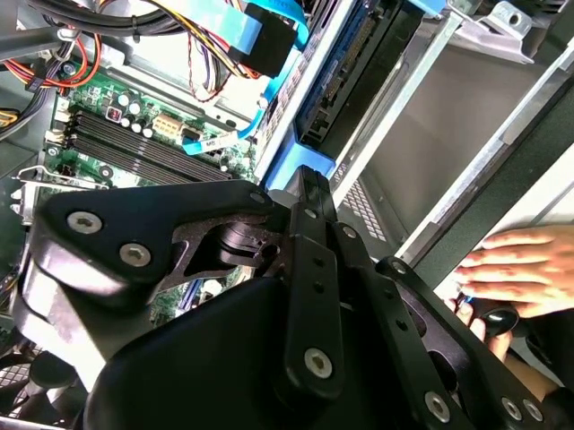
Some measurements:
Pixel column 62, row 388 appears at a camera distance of 282 millimetres.
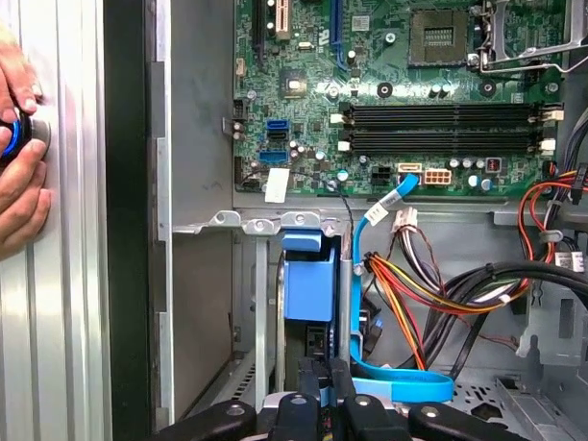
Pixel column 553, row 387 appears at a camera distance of 271 millimetres.
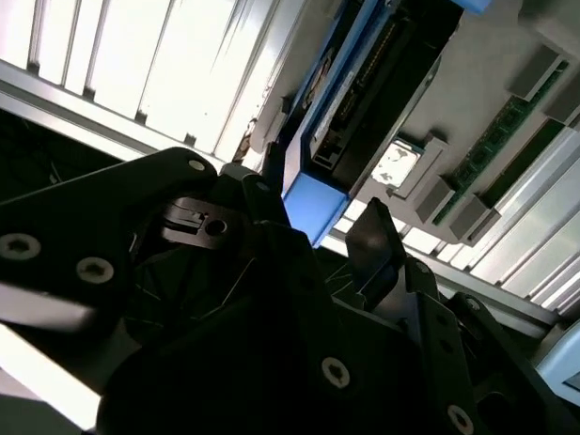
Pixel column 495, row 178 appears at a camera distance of 298 millimetres.
